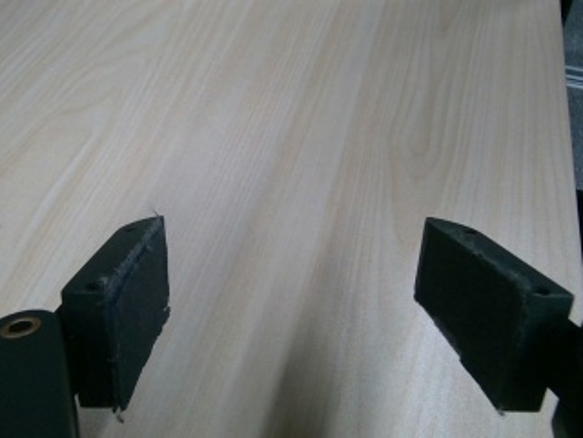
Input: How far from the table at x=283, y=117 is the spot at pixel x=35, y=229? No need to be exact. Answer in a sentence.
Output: The table at x=283, y=117 lies at a distance from the spot at pixel x=35, y=229 of about 129 mm.
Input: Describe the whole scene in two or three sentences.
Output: A pale surface with a wood-grain pattern fills most of the view, with nothing resting on it. Two dark gripper fingers with slightly frayed edges reach in from the lower left and lower right. A strip of darker background shows past the surface's edge on the right.
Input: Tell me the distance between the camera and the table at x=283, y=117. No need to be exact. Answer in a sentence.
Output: The picture puts the table at x=283, y=117 at a depth of 206 mm.
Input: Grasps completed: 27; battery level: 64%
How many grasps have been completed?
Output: 27 grasps
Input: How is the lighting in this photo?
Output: Fairly dim, with soft shadows
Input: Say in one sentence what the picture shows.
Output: The picture shows two dark gripper fingers held open over a bare, light wood-grain tabletop.
